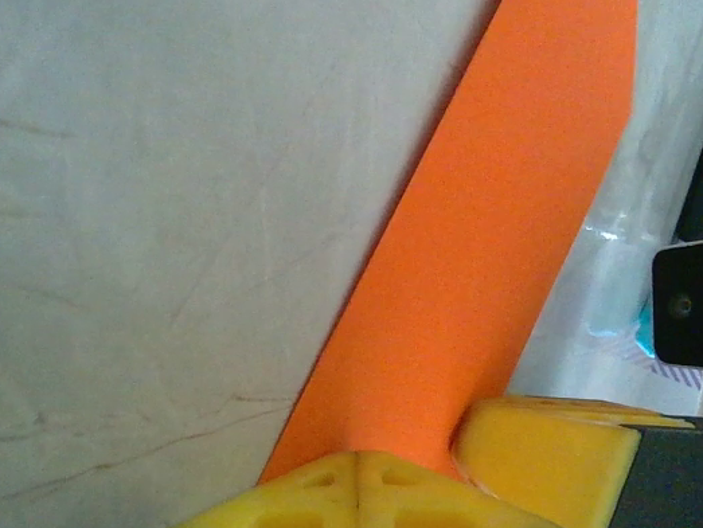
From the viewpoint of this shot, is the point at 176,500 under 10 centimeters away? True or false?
true
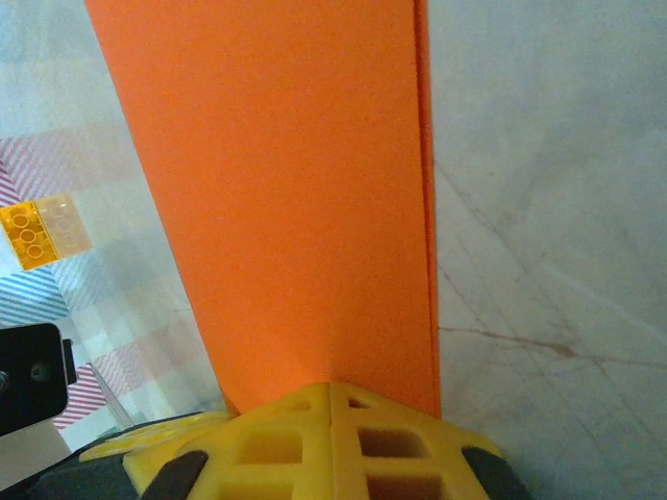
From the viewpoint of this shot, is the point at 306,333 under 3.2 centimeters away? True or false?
false
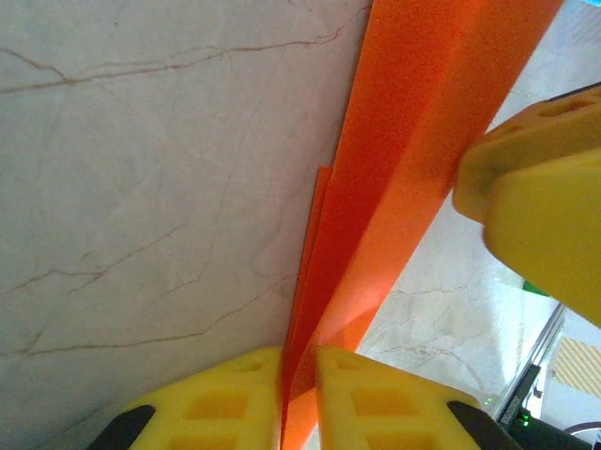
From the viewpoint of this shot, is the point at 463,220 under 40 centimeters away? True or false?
true
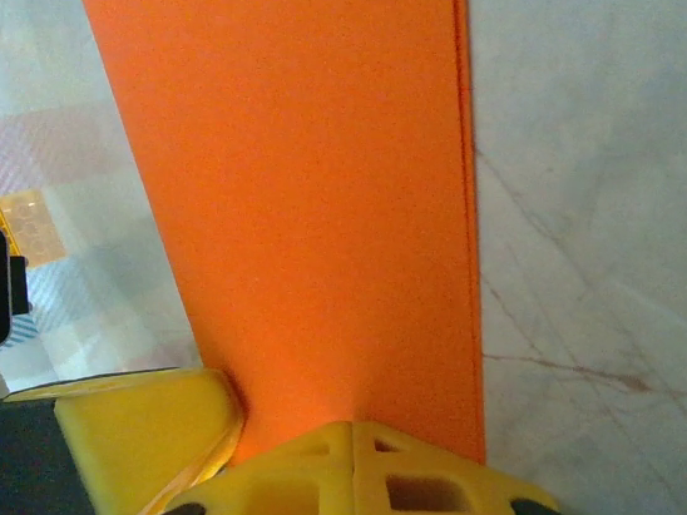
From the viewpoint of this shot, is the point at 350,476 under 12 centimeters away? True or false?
true
